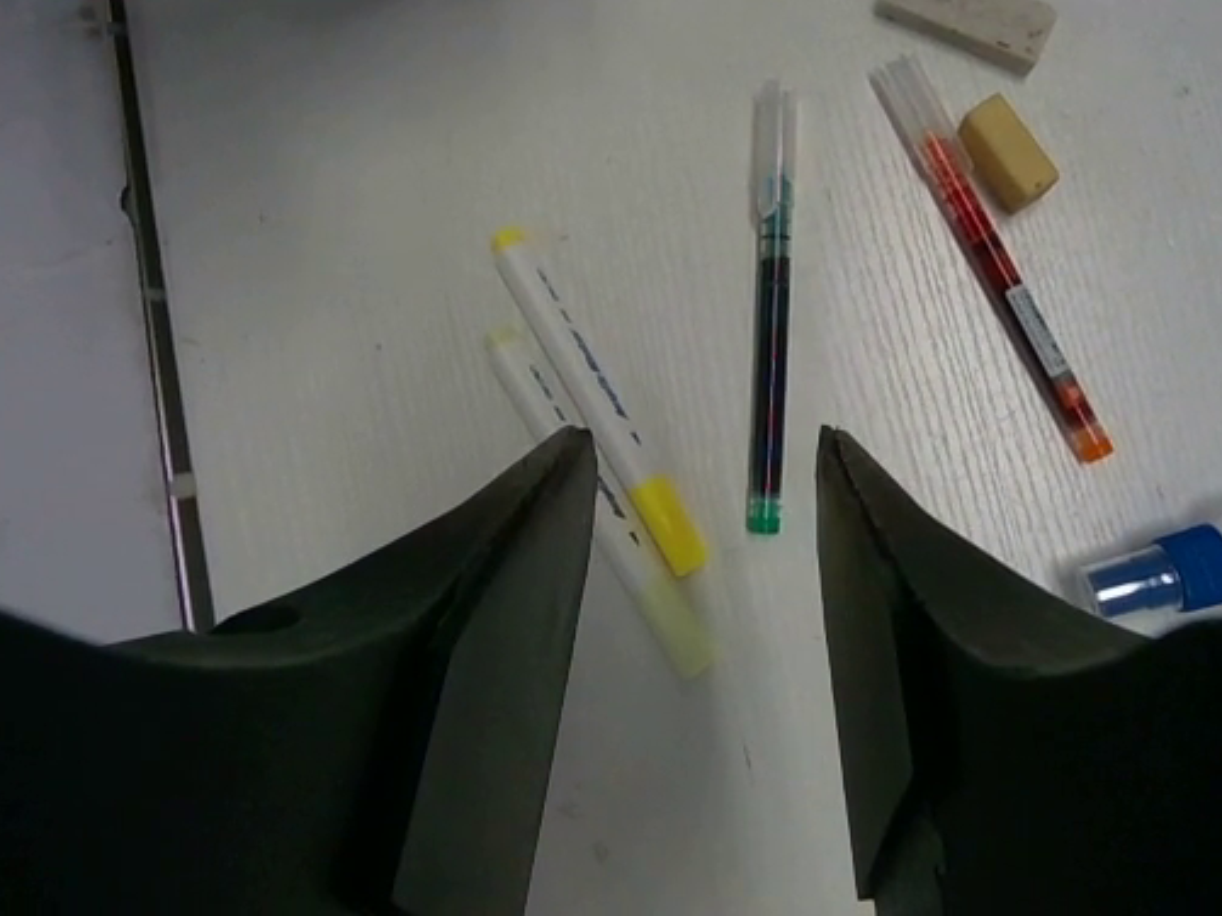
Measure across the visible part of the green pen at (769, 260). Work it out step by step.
Real span ≈ 14.2 cm
Edges: (760, 535), (776, 84)
Span in pixels = √((776 - 760)² + (535 - 84)²) = 451 px
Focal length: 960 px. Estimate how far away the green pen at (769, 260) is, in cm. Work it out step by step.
Distance from the camera = focal length × real span / span in pixels = 960 × 14.2 / 451 = 30.2 cm
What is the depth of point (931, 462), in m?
0.295
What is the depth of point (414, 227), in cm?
31.2
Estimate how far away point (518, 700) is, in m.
0.102
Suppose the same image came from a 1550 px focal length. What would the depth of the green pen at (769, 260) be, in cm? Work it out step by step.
Distance from the camera = focal length × real span / span in pixels = 1550 × 14.2 / 451 = 48.8 cm
